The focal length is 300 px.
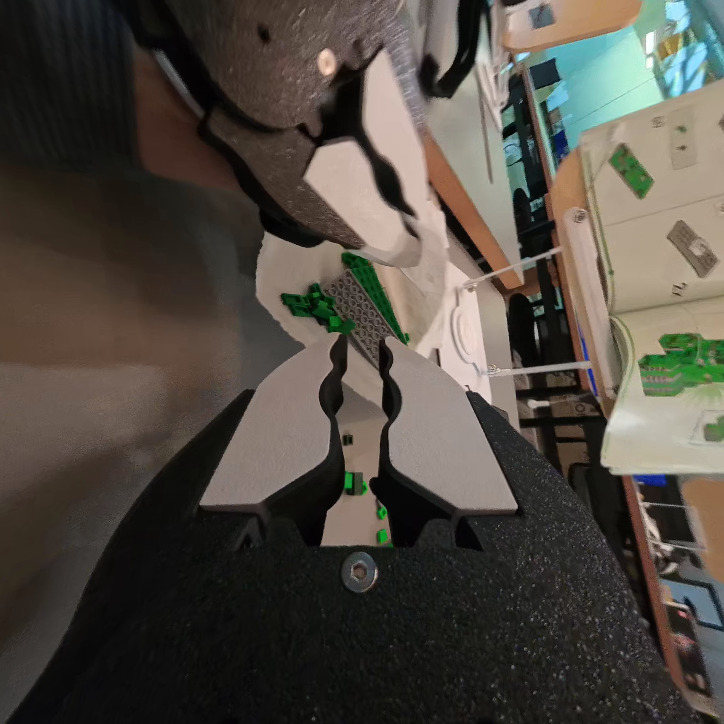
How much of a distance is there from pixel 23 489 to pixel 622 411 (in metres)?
0.436

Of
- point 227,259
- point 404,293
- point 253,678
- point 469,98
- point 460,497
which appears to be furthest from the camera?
point 469,98

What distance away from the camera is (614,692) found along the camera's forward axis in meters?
0.038

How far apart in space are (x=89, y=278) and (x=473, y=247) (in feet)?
1.932

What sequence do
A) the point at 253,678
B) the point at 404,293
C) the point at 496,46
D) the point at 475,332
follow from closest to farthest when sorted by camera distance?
the point at 253,678 < the point at 404,293 < the point at 475,332 < the point at 496,46

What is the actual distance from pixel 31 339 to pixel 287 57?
13.7 centimetres

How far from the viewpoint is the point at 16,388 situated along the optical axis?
0.369 feet

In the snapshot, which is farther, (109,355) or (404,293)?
(404,293)

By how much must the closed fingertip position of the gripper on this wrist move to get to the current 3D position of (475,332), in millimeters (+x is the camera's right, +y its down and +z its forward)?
(177, -36, 331)

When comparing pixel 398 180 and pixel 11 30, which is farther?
pixel 398 180

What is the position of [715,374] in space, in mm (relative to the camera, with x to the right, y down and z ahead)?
(331, 12, 284)

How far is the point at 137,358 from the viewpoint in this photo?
14.3 cm

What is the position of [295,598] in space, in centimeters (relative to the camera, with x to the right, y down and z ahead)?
(-1.0, 3.6, 4.6)

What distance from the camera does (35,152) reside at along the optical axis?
111 millimetres

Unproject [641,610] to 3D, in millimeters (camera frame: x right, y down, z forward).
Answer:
(1092, 971, 1186)

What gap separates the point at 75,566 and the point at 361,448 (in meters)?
0.171

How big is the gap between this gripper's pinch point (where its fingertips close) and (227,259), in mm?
108

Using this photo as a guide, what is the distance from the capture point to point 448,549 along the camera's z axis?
0.052 metres

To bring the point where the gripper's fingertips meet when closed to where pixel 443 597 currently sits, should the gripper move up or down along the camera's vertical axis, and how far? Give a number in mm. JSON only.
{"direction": "down", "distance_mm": 46}

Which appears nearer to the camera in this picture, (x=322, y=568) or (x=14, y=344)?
(x=322, y=568)

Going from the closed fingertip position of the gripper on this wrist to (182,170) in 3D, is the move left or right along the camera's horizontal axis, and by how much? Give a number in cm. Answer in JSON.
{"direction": "left", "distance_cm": 7.2}

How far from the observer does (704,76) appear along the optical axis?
132.23 inches

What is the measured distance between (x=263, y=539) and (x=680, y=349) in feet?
1.271

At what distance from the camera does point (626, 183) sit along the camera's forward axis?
30.5 centimetres

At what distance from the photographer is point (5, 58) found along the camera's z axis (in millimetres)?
88

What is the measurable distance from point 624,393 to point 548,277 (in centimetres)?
186.1

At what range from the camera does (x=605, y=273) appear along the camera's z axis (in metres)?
0.314
